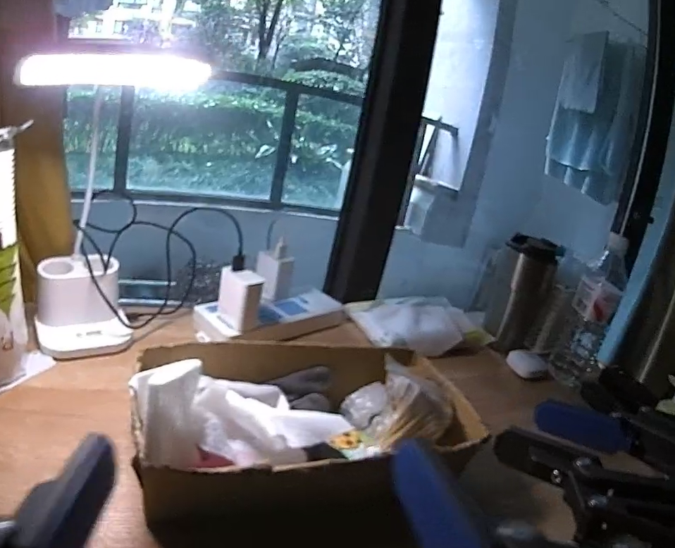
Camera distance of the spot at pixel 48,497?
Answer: 0.067 meters
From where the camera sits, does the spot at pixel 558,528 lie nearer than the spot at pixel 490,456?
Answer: yes
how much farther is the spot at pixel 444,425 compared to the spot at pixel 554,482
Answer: 0.168 meters
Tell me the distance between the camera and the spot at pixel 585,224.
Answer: 1.760 meters
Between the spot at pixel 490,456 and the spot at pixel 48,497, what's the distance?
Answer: 0.410 meters
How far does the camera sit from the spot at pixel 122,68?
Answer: 0.262 meters
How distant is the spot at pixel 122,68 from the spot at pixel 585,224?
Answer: 1.989 meters
